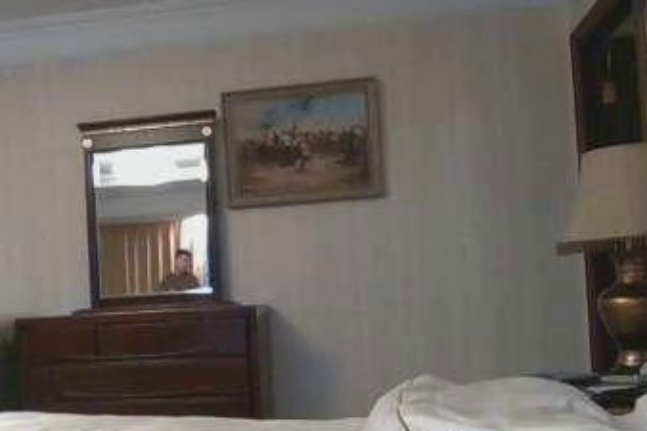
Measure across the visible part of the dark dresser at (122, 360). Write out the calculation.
True span ≈ 117.4 cm
Opposite edges: (18, 360), (268, 360)
Apparent span = 268 − 18 = 250 px
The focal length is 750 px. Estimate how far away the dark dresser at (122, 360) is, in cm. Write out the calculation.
Distance = focal length × true span ÷ apparent span = 750 × 117.4 ÷ 250 = 352.2 cm
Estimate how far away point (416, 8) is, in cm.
372.8
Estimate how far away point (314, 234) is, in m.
3.791
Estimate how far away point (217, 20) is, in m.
3.893
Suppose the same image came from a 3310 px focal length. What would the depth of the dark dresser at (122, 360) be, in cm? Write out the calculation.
Distance = focal length × true span ÷ apparent span = 3310 × 117.4 ÷ 250 = 1554.4 cm
